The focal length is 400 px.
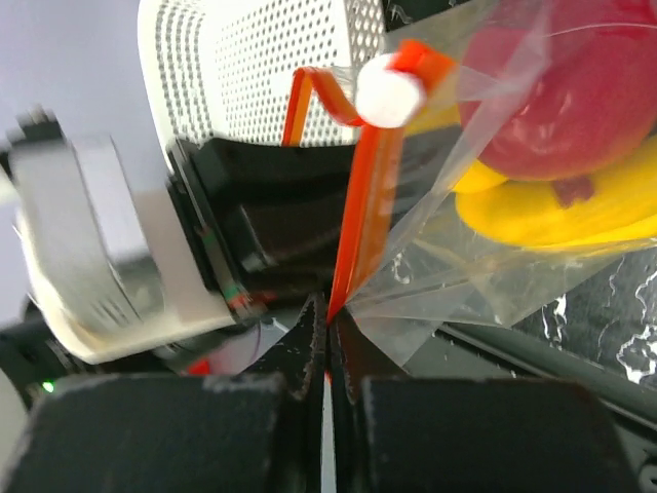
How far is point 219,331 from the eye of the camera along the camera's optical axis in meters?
0.191

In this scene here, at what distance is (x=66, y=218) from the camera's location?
0.297 feet

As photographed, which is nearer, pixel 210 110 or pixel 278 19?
pixel 278 19

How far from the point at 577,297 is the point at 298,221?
262 mm

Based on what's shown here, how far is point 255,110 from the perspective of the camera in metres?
0.509

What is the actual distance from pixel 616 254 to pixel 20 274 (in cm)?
81.6

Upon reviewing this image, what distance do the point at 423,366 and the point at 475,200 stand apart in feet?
0.926

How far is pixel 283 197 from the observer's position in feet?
0.511

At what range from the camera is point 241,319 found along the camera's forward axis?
0.148 metres

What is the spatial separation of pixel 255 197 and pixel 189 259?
0.107ft

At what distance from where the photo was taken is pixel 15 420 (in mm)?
136

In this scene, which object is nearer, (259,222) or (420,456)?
(420,456)

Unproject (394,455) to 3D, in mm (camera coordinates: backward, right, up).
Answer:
(-30, 5, -16)

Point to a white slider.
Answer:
(390, 95)

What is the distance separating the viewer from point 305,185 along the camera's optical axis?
16.1cm

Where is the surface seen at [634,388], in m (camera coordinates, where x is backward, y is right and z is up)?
(-0.307, 0.234, -0.107)

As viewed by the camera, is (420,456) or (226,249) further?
(226,249)

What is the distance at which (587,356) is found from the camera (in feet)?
1.042
